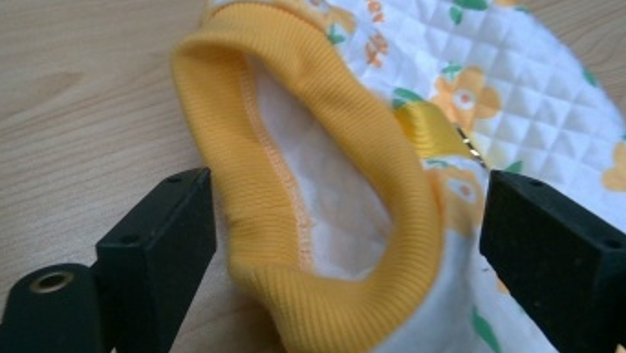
**The spot at pixel (x=354, y=308) closer than the ribbed yellow cuff at (x=290, y=191)?**
Yes

**Can you tell how far the small quilted garment at (x=436, y=136) is from the camera, in centimeters?**
10.5 cm

**Figure out the depth difference between the spot at pixel (x=63, y=59) and the closer spot at pixel (x=88, y=256)
Give it in centimeters.**
3.3 cm

**Given the spot at pixel (x=394, y=17) and the spot at pixel (x=330, y=293), return the one farther from the camera.**
The spot at pixel (x=394, y=17)

**Range to the spot at pixel (x=394, y=50), in centimeters?**
13.6 cm

